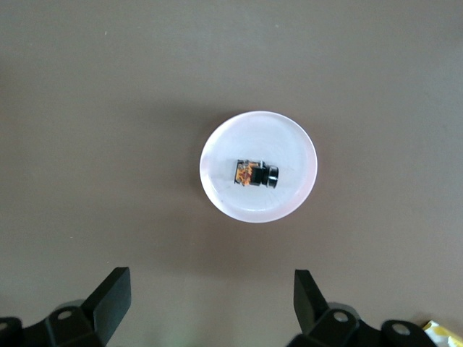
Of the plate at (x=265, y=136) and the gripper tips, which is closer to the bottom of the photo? The gripper tips are closer to the bottom edge than the plate at (x=265, y=136).
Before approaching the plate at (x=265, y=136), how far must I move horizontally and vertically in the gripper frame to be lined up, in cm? The gripper should go 6 centimetres to the right and 9 centimetres up.
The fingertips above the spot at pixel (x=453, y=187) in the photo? No.
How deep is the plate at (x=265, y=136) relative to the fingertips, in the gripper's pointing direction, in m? The plate at (x=265, y=136): 0.28 metres.
